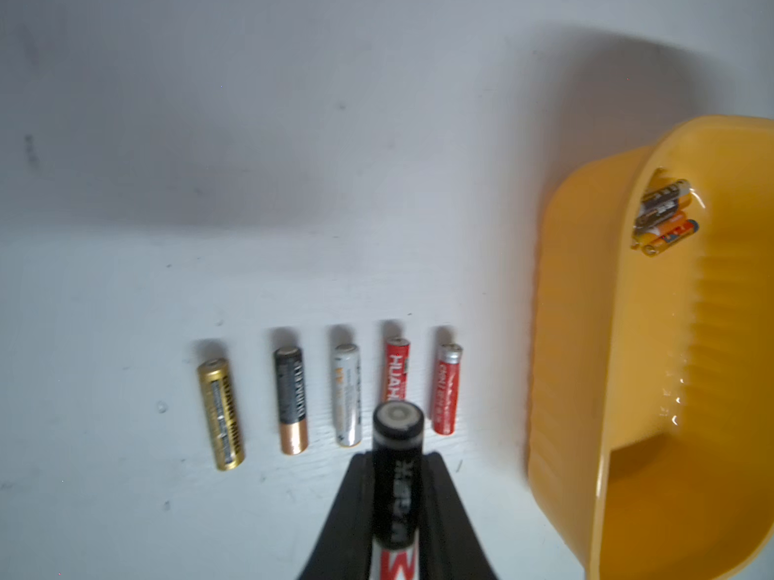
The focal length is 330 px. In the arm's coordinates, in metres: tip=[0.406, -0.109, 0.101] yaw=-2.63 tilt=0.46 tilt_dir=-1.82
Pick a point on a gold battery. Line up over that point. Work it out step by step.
Gold battery: at (213, 371)
Where the gripper would land: (399, 466)
Offset right in the image ≈ -0.060 m
Offset up in the image ≈ 0.005 m
Image right, in the arm's axes = (cos(yaw), sin(yaw)) = (cos(-2.63), sin(-2.63)) = (-0.872, -0.490)
Image up, in the arm's axes = (-sin(yaw), cos(yaw)) = (0.490, -0.872)
Move = offset right × image right + offset up × image up = -0.060 × (-0.872, -0.490) + 0.005 × (0.490, -0.872) = (0.055, 0.025) m
New position = tip + move = (0.406, -0.109) + (0.055, 0.025) = (0.461, -0.084) m
Length of the move = √(0.055² + 0.025²) = 0.060 m
Lined up already (within 0.02 m)? 0.060 ≥ 0.02, so no
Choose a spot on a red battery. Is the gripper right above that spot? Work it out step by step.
Red battery: at (450, 352)
Where the gripper would land: (399, 466)
Offset right in the image ≈ 0.055 m
Offset up in the image ≈ 0.000 m
Image right, in the arm's axes = (cos(yaw), sin(yaw)) = (cos(-2.63), sin(-2.63)) = (-0.872, -0.490)
Image up, in the arm's axes = (-sin(yaw), cos(yaw)) = (0.490, -0.872)
Move = offset right × image right + offset up × image up = 0.055 × (-0.872, -0.490) + 0.000 × (0.490, -0.872) = (-0.048, -0.027) m
New position = tip + move = (0.406, -0.109) + (-0.048, -0.027) = (0.358, -0.136) m
Length of the move = √((-0.048)² + (-0.027)²) = 0.055 m
Lined up (within 0.02 m)? 0.055 ≥ 0.02, so no
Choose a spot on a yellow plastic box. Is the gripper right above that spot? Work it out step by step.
Yellow plastic box: at (678, 340)
Where the gripper would land: (399, 466)
Offset right in the image ≈ 0.249 m
Offset up in the image ≈ -0.017 m (measured parallel to the ground, though from here the point appears above the landing spot)
Image right, in the arm's axes = (cos(yaw), sin(yaw)) = (cos(-2.63), sin(-2.63)) = (-0.872, -0.490)
Image up, in the arm's axes = (-sin(yaw), cos(yaw)) = (0.490, -0.872)
Move = offset right × image right + offset up × image up = 0.249 × (-0.872, -0.490) + (-0.017) × (0.490, -0.872) = (-0.225, -0.107) m
New position = tip + move = (0.406, -0.109) + (-0.225, -0.107) = (0.181, -0.216) m
Length of the move = √((-0.225)² + (-0.107)²) = 0.249 m
Lined up (within 0.02 m)? 0.249 ≥ 0.02, so no
